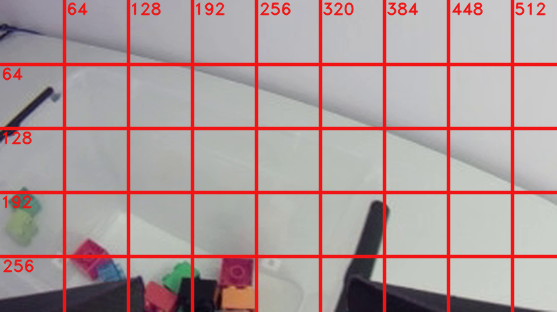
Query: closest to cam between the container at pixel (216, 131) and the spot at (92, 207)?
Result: The closer one is the container at pixel (216, 131).
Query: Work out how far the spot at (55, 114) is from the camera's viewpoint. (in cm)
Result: It's 29.2 cm away.
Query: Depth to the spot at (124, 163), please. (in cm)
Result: The spot at (124, 163) sits about 35.9 cm away.
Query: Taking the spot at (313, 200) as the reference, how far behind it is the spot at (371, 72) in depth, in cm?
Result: The spot at (371, 72) is farther by 22.6 cm.
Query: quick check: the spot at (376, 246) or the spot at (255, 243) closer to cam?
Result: The spot at (376, 246) is in front.
